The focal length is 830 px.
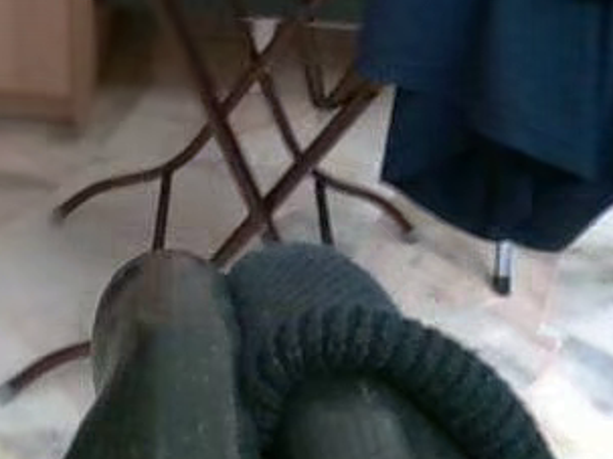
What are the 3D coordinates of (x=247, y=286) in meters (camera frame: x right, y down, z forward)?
(-0.006, 0.006, 0.082)

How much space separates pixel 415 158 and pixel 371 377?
49.7 centimetres

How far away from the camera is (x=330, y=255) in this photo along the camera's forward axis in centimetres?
9.4

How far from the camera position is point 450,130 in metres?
0.532

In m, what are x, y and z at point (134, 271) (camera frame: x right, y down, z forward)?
(-0.018, 0.005, 0.085)

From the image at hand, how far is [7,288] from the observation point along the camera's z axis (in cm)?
113.5

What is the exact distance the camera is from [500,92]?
1.646ft

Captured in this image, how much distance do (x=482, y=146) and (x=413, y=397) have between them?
48.4cm

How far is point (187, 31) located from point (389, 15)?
0.273 metres

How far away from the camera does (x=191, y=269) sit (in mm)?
83

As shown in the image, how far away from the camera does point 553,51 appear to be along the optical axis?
1.631 feet

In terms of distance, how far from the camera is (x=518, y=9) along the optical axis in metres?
0.488

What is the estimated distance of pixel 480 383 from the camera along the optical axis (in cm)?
6.8

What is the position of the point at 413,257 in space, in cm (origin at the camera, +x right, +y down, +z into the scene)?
(17.0, 4.7, 137.2)

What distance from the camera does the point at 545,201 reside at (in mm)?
565

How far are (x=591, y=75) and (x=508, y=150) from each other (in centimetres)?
6.4

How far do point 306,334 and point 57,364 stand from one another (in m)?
0.948
